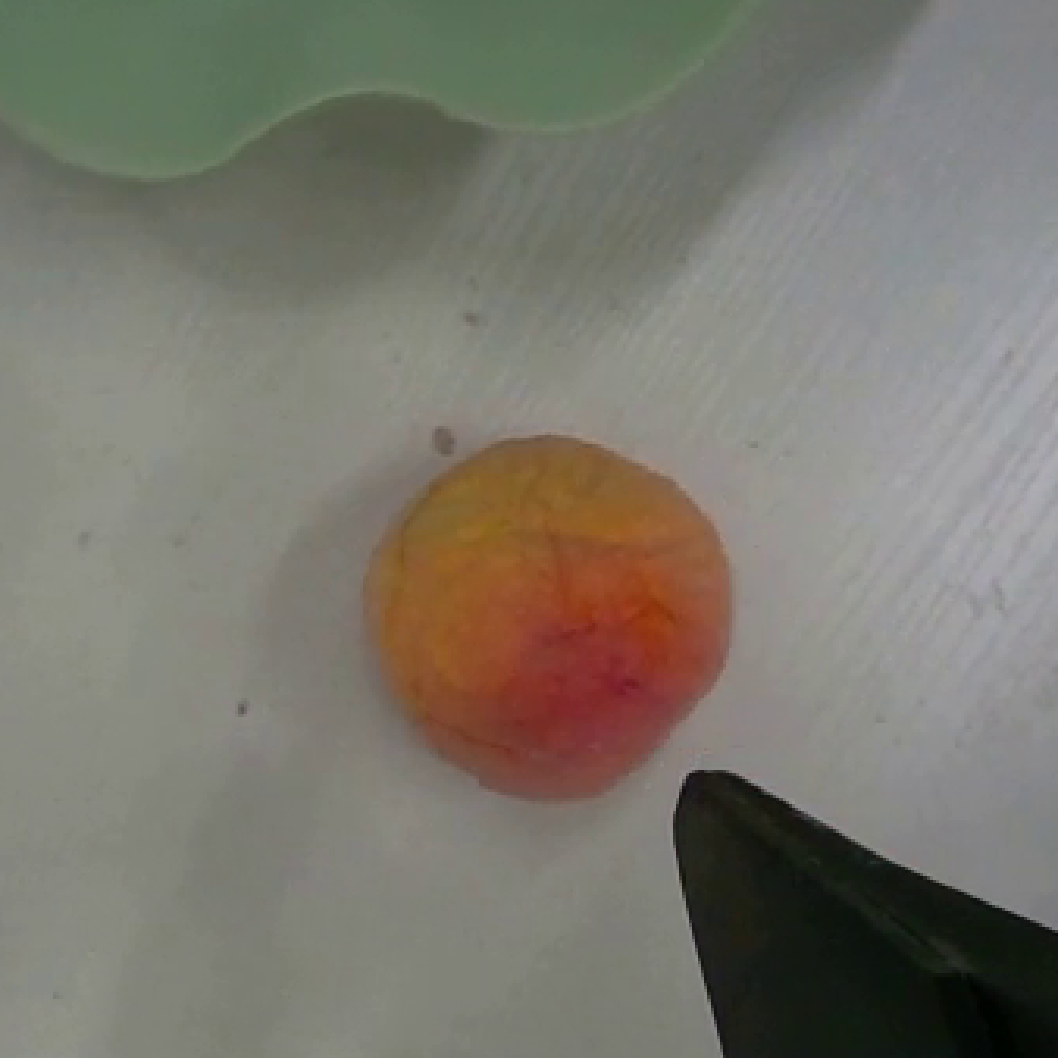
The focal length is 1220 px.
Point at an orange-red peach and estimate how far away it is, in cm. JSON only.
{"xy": [549, 599], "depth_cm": 18.8}
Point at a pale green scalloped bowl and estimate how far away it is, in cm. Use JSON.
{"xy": [139, 29], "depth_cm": 19.7}
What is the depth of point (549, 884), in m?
0.261
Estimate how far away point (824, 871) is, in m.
0.105
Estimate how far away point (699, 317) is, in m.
0.237
